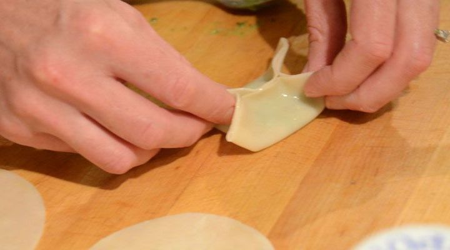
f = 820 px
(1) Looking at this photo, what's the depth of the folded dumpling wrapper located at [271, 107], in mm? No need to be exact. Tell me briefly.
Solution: Somewhere near 441 mm.
